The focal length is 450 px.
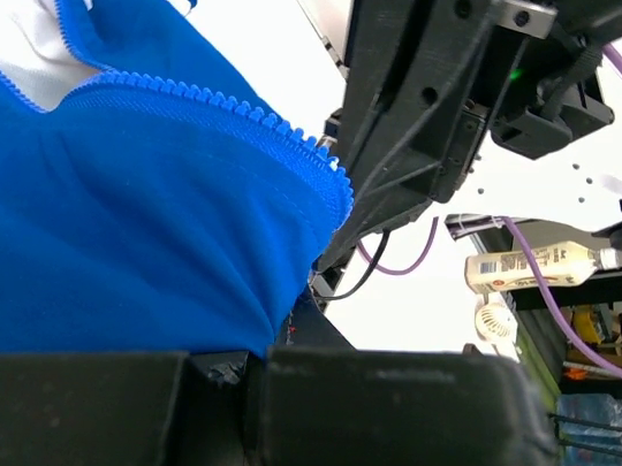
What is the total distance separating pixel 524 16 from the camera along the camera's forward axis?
177 millimetres

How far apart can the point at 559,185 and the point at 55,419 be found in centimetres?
47.4

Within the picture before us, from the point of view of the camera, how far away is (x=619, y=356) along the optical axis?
4.005 meters

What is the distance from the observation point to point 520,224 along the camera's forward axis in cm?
77.1

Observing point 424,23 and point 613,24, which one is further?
point 613,24

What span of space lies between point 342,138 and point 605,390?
4.278m

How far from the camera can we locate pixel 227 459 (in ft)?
0.198

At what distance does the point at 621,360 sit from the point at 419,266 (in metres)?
4.266

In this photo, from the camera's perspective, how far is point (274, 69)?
1.762 feet

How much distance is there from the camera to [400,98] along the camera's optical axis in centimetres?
18.2

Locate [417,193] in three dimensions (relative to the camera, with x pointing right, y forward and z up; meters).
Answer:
(0.052, 0.224, 0.019)

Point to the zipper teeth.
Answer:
(219,105)

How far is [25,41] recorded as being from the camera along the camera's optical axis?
31.0 cm

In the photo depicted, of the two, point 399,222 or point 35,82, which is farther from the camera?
point 35,82

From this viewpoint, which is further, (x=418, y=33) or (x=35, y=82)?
(x=35, y=82)

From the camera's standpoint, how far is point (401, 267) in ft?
2.142

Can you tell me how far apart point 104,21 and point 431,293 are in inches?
22.28

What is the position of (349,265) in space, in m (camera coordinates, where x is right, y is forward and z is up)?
(0.048, 0.567, -0.040)
